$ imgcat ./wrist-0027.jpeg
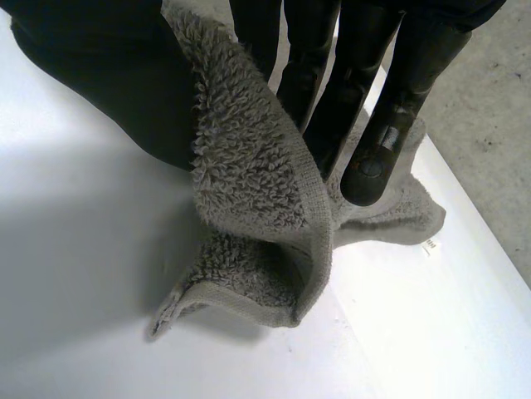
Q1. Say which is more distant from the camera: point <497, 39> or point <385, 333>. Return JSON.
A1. {"result": "point <497, 39>"}

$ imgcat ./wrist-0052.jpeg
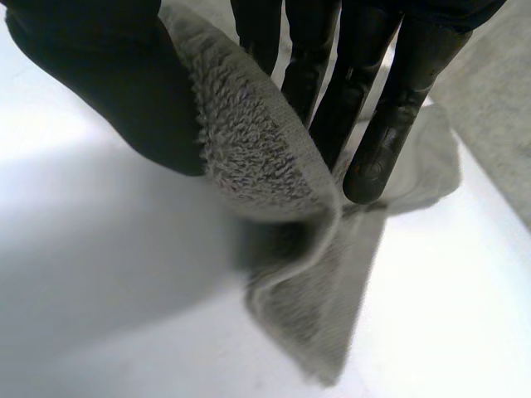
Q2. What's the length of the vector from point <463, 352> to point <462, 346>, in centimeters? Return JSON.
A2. {"result_cm": 0.5}

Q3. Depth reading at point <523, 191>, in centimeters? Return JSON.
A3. {"result_cm": 54.1}

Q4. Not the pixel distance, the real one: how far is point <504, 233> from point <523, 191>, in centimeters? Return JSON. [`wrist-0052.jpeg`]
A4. {"result_cm": 16.1}

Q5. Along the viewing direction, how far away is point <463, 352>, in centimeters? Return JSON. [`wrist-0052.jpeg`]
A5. {"result_cm": 26.5}

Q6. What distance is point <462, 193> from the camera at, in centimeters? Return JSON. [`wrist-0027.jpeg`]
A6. {"result_cm": 60.0}

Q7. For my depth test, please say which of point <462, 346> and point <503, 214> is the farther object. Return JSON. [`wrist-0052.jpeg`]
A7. {"result": "point <503, 214>"}

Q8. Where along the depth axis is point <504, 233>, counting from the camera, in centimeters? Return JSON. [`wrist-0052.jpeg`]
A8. {"result_cm": 43.9}

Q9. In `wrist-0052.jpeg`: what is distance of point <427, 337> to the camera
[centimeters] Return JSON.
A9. {"result_cm": 25.5}

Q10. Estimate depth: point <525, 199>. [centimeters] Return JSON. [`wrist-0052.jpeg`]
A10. {"result_cm": 54.1}

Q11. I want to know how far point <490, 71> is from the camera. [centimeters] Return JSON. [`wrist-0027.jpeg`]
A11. {"result_cm": 57.6}

